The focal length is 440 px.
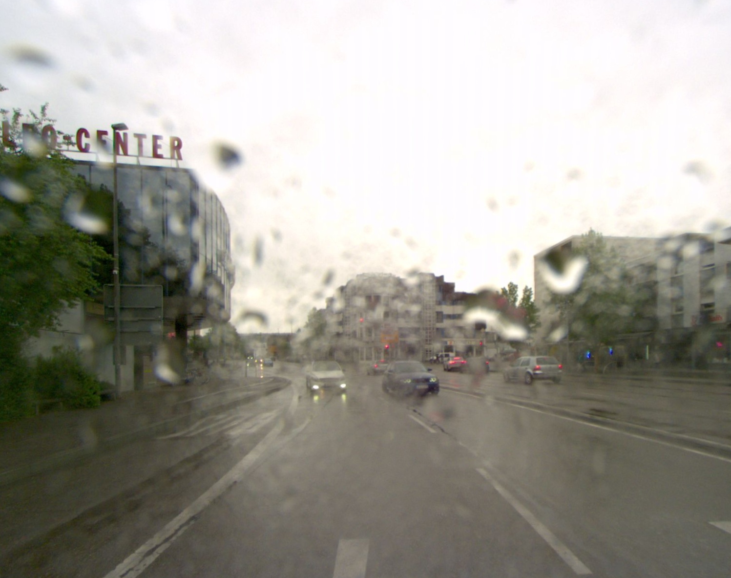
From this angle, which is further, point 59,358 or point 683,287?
point 683,287

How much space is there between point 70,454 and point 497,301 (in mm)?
46670

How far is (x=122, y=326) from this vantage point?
2160cm

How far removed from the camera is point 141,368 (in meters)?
24.4

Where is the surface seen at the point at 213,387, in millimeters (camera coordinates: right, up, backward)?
(-9247, -6161, -27587)

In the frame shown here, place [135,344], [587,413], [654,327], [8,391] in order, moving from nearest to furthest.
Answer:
1. [587,413]
2. [8,391]
3. [135,344]
4. [654,327]

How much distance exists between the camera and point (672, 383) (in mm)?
18921

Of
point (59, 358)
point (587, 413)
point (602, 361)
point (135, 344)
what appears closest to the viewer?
point (587, 413)

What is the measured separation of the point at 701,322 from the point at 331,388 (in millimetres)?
25672

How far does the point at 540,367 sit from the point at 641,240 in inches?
1505

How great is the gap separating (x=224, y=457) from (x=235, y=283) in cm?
3089

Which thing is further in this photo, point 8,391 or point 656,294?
point 656,294

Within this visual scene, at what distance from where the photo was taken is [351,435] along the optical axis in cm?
941

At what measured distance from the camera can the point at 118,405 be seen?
719 inches

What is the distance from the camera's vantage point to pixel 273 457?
7712 mm

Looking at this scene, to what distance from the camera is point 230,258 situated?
1256 inches

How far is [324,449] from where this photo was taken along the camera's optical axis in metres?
8.05

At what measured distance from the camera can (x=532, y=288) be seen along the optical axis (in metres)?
47.4

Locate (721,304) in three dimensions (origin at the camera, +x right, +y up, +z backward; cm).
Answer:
(2310, -96, -2716)

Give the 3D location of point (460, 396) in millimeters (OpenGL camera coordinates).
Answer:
(3748, -4207, -16585)

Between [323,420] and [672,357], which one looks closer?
[323,420]

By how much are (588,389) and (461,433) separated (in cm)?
1139

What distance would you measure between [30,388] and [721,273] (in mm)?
35898
